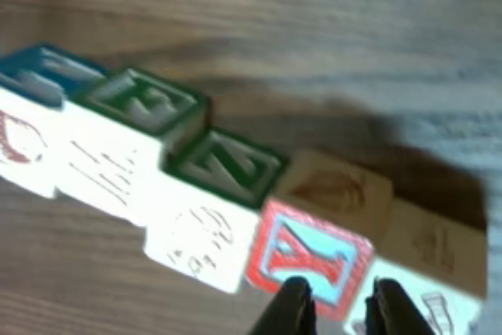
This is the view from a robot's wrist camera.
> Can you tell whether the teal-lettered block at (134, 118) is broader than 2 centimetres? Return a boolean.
true
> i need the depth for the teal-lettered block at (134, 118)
153 millimetres.
